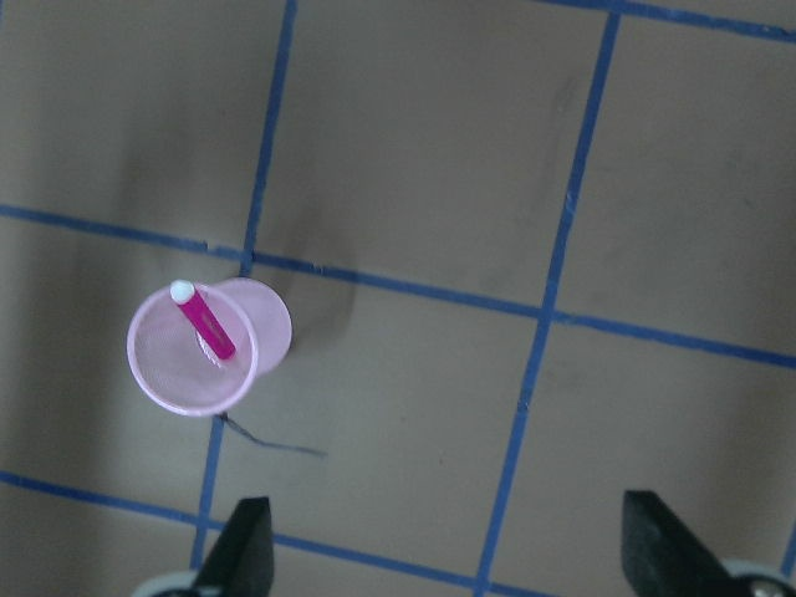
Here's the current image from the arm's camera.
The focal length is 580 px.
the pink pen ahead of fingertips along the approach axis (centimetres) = 21
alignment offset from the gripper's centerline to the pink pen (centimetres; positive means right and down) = -15, -4
